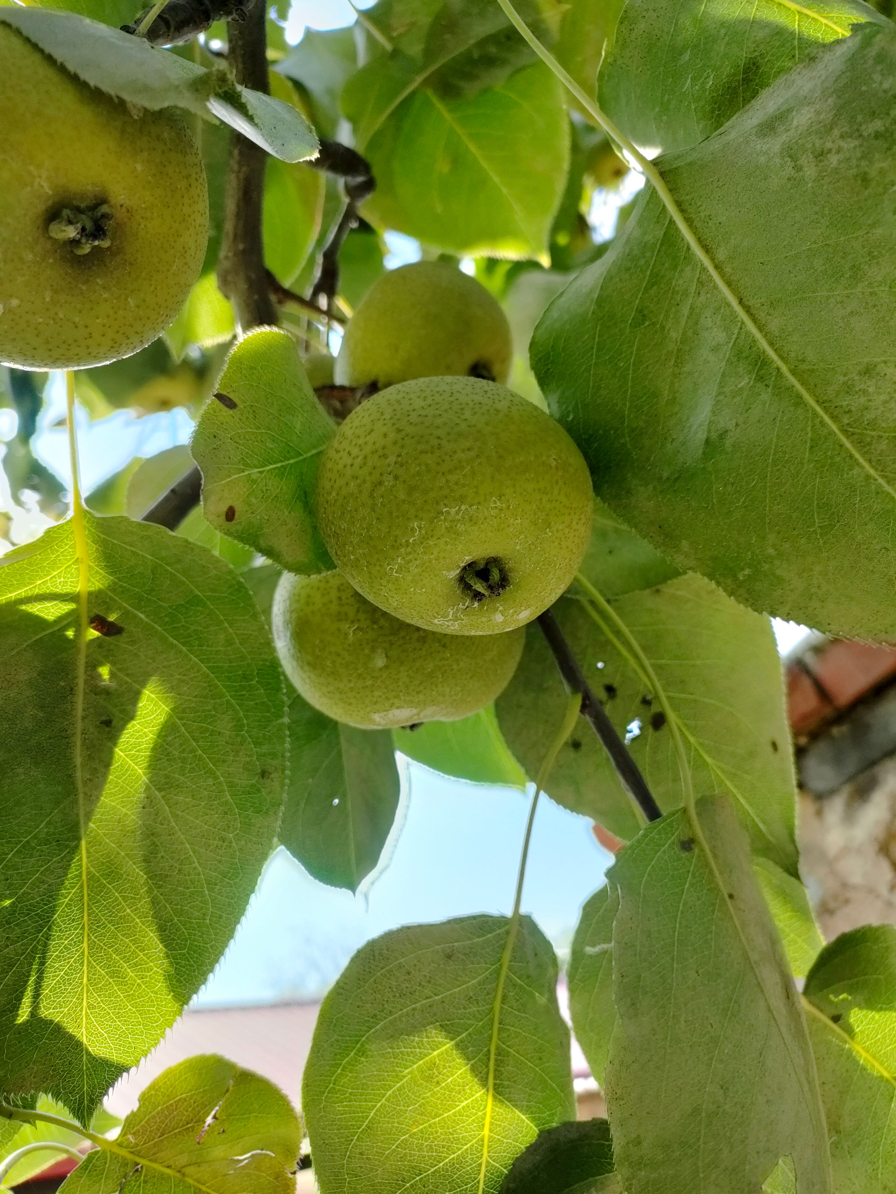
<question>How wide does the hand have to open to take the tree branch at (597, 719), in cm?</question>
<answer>0.4 centimetres</answer>
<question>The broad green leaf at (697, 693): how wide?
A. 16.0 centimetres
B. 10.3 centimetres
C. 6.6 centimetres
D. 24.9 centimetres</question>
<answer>C. 6.6 centimetres</answer>
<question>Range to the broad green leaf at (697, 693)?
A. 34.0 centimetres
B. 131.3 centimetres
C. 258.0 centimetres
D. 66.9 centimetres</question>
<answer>A. 34.0 centimetres</answer>
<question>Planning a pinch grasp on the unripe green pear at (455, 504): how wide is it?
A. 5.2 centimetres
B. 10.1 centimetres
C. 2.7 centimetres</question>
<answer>A. 5.2 centimetres</answer>
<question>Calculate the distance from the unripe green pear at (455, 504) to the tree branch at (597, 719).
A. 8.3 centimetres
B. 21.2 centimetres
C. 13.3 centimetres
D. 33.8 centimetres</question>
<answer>A. 8.3 centimetres</answer>
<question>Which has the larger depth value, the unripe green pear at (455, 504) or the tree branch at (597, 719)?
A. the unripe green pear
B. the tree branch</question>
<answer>B. the tree branch</answer>
